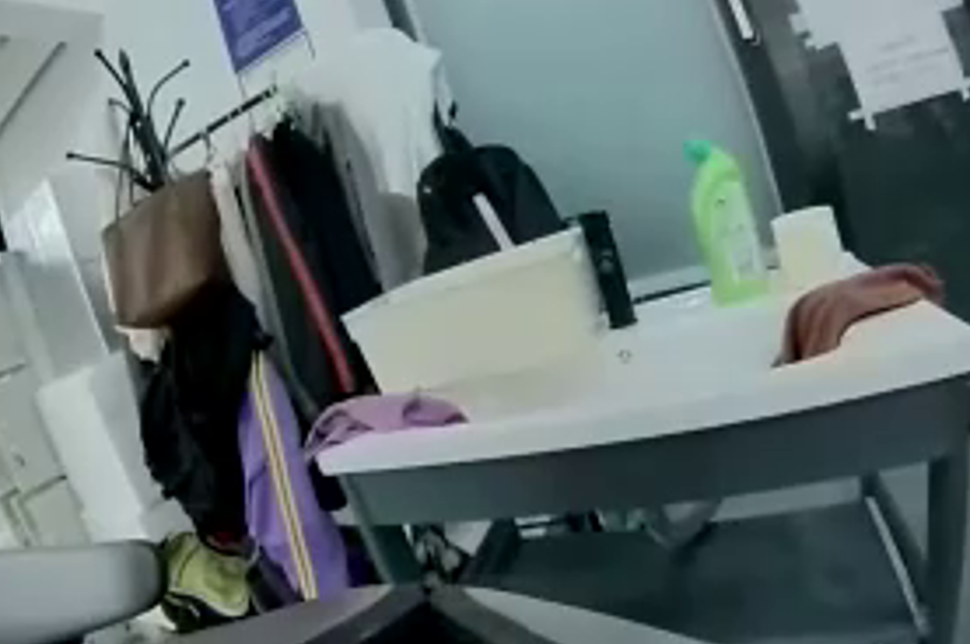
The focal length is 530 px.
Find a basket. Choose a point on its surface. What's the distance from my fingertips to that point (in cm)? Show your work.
Where the fingertips would meet: at (399, 570), depth ≈ 10.7 cm
Basket: at (477, 323), depth ≈ 71.6 cm
Ahead = object depth − fingertip depth = 71.6 − 10.7 = 60.9 cm
Right of the fingertips ≈ 7.0 cm
Down from the fingertips ≈ -5.0 cm
Distance = √(ahead² + right² + down²) = √(60.9² + 7.0² + (-5.0)²) = 61.5 cm
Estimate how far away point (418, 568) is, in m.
0.712
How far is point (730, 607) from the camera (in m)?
0.596
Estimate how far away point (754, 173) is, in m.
1.352
